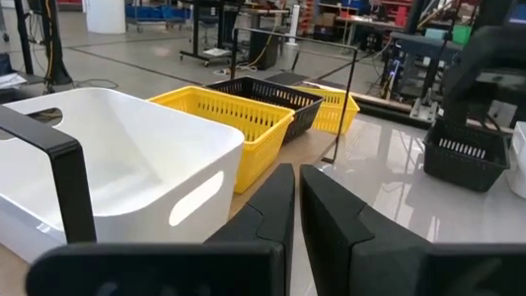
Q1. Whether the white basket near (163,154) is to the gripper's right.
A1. no

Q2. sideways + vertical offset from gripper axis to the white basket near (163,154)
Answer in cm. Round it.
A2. 12cm left / 9cm down

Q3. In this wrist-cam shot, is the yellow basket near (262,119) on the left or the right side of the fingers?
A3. left

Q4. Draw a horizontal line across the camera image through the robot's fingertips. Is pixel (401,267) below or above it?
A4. below

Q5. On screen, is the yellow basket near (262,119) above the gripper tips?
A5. yes

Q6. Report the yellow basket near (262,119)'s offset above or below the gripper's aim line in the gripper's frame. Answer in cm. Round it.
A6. 10cm down

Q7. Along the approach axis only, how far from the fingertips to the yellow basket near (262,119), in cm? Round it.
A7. 35cm

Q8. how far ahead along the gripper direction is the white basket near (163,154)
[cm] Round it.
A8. 21cm

